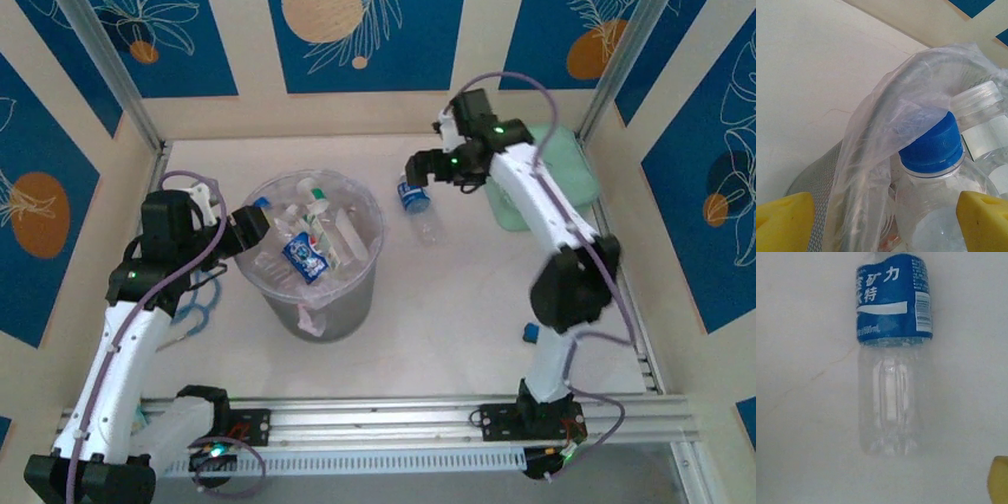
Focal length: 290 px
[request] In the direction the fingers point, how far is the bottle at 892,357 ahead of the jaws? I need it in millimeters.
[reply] 194
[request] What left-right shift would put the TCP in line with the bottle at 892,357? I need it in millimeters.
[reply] 49 right
